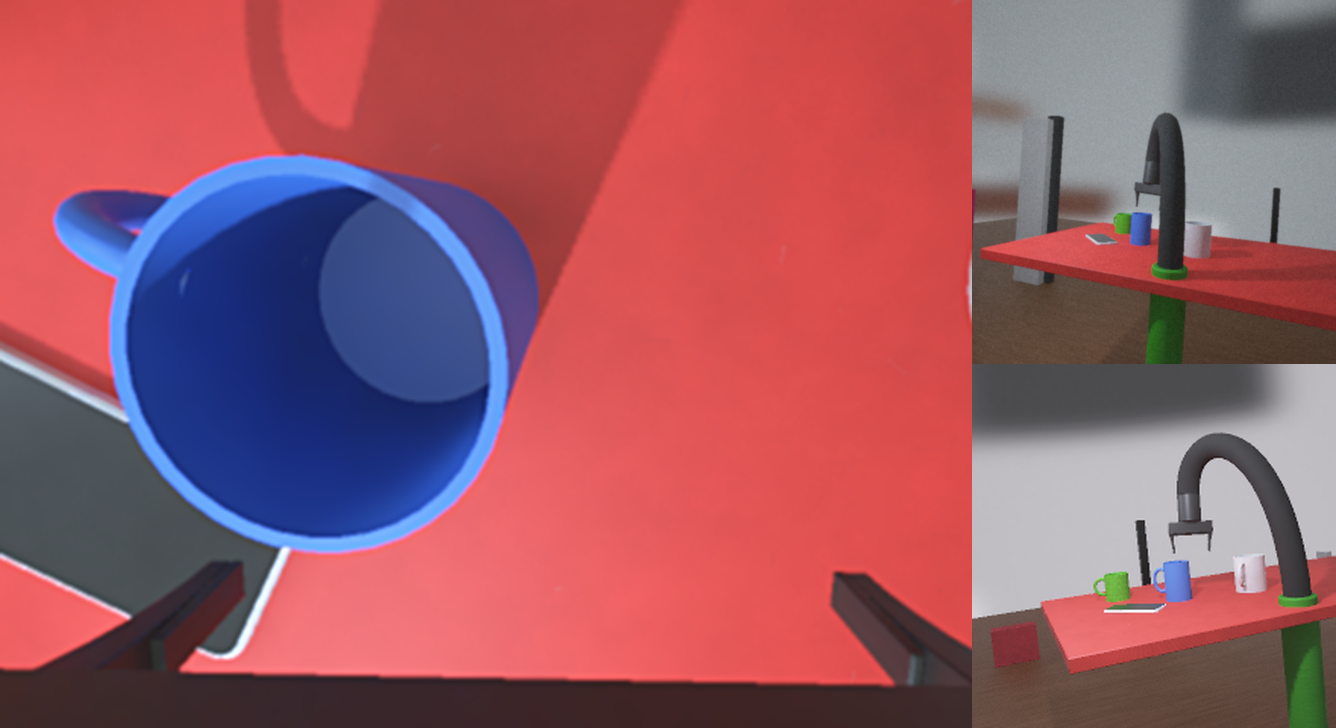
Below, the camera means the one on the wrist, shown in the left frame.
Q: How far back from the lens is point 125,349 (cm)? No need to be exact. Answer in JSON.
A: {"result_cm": 14}
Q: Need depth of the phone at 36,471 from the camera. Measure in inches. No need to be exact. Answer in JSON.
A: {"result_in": 10}
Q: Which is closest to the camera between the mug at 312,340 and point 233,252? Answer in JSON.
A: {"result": "point 233,252"}
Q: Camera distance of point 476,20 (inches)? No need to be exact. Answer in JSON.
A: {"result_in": 9}
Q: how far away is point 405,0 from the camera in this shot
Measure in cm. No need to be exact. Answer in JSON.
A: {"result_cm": 22}
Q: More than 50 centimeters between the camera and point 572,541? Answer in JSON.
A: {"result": false}
